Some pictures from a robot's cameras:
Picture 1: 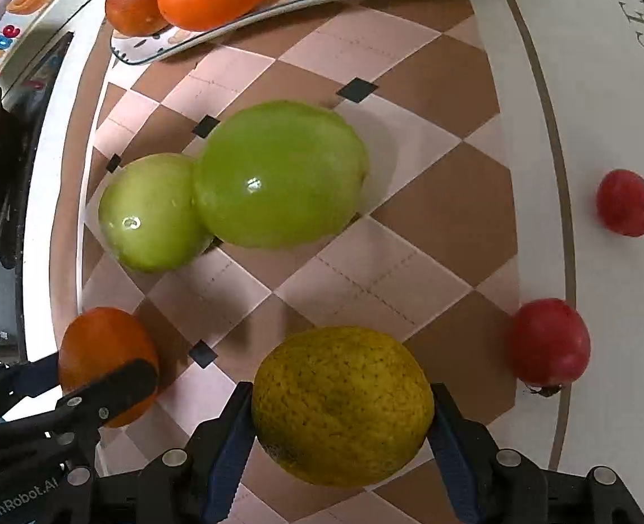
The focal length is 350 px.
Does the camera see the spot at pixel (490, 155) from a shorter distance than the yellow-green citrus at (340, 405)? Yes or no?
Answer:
no
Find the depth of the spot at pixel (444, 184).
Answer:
about 13.1 cm
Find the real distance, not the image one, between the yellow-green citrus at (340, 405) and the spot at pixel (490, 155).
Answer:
about 11.2 cm
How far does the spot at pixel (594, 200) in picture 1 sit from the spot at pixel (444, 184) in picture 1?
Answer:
about 6.6 cm
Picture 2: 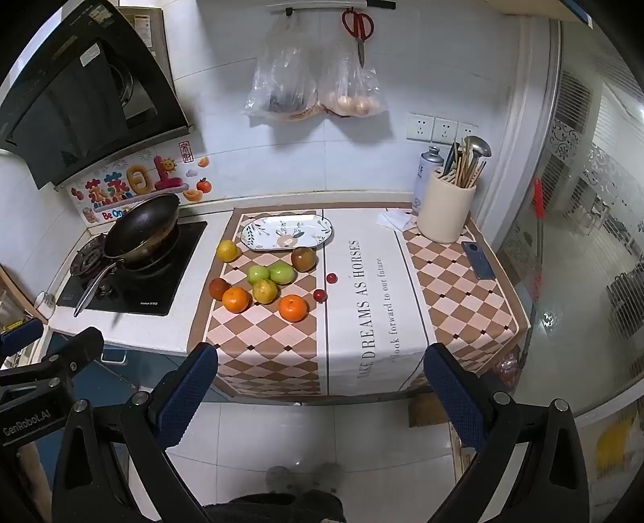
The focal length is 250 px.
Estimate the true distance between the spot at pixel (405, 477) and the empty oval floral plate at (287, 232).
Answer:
about 121.3 cm
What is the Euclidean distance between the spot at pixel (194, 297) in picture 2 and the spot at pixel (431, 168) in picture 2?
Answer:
about 81.1 cm
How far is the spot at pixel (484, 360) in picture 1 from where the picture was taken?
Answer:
about 12.0 cm
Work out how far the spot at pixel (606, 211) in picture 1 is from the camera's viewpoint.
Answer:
about 9.7 cm
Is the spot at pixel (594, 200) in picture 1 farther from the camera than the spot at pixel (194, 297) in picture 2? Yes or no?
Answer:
no
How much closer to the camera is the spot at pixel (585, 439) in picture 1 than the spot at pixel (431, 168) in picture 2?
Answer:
58.9 cm
